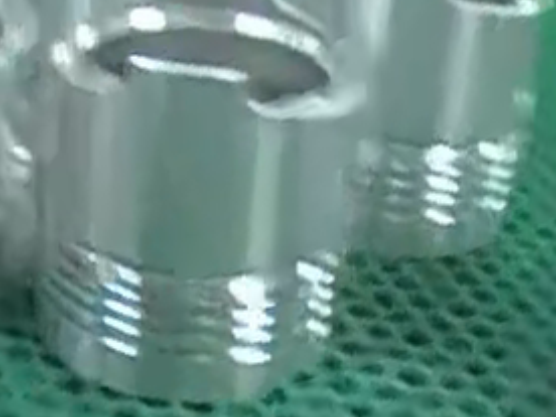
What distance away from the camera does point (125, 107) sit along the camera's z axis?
39.0 cm

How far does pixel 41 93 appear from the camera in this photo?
0.42 m

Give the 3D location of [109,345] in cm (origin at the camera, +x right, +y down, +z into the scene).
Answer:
(-4.5, 3.7, 40.9)

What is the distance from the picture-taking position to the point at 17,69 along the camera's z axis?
16.07 inches

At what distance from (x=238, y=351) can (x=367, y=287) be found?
7.2 cm

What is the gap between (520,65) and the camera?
48.8 cm

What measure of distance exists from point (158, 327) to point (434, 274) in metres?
0.12

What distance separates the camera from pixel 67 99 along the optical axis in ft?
1.39

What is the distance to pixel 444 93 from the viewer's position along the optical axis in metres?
0.48

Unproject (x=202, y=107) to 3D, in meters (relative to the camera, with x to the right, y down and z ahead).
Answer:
(-0.019, -0.025, 0.374)

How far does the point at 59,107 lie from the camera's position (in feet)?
1.40

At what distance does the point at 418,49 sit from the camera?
1.530 ft

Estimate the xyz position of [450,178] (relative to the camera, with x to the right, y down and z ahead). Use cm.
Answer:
(5.4, -0.9, 48.3)

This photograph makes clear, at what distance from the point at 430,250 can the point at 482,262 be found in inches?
0.69

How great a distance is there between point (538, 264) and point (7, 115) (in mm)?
181

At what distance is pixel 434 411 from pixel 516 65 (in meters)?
0.12

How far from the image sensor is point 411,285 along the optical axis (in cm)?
47.7

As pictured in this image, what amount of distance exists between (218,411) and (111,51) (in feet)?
0.35
